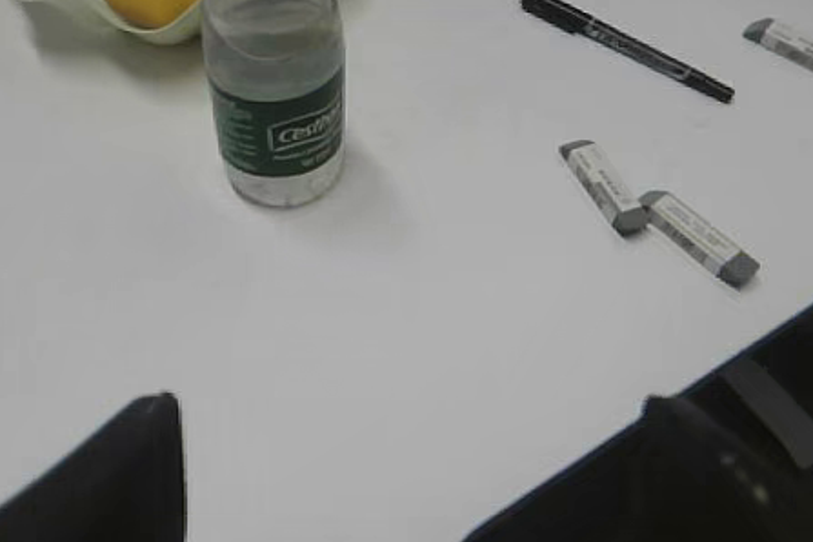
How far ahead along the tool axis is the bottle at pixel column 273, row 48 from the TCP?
Roughly 26.0 cm.

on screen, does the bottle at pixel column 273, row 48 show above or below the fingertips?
Above.

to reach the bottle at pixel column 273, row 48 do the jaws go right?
no

